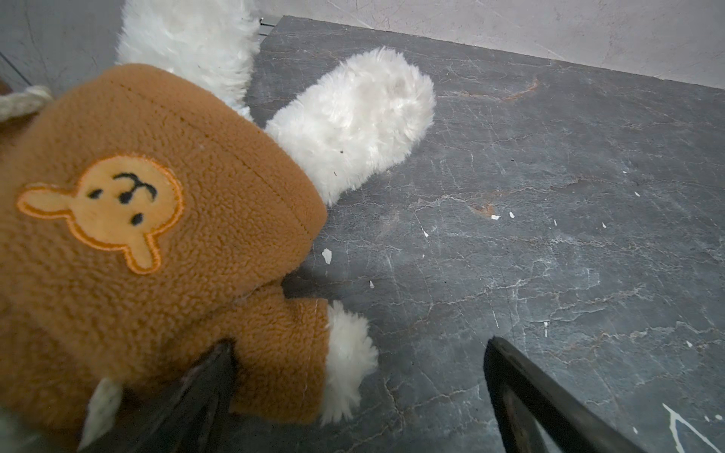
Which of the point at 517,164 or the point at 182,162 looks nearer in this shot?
the point at 182,162

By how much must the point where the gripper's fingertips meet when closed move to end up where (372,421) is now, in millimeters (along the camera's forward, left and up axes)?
(30, -6, -44)

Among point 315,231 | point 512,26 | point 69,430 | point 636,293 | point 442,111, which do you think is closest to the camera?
point 69,430

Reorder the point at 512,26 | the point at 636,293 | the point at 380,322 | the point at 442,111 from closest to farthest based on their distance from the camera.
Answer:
the point at 380,322 < the point at 636,293 < the point at 442,111 < the point at 512,26

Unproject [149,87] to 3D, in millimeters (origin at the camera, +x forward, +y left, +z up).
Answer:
(99, 83, 47)

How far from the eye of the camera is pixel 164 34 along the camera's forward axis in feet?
0.409

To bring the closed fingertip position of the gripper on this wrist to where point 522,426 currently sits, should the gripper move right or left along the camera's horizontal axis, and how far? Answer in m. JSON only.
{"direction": "right", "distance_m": 0.050}

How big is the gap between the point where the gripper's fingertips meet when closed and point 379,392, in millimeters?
51

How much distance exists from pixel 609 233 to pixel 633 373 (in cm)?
9.5

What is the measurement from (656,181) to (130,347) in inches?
14.77

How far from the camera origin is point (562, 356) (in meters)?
0.145

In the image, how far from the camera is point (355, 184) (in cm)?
14.9

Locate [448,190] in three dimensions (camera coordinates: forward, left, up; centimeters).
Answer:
(20.8, -7.0, 1.9)

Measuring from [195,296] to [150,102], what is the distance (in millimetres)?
70

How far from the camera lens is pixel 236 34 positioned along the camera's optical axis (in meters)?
0.139

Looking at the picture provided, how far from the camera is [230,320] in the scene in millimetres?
92

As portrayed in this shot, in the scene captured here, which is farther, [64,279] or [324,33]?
[324,33]

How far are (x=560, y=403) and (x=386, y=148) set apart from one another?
122 millimetres

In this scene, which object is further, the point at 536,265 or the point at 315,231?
the point at 536,265

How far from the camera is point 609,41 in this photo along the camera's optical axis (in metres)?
0.327

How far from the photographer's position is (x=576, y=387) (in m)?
0.137

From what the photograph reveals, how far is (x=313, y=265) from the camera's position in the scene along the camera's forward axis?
165mm

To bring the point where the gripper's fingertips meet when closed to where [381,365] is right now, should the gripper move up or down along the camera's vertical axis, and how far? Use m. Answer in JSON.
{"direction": "down", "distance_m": 0.025}

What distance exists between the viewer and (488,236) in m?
0.186

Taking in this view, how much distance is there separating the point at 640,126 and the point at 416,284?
318mm

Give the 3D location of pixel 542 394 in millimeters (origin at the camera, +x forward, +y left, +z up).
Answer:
(67, -48, -44)

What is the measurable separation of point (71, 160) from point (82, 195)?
1.2cm
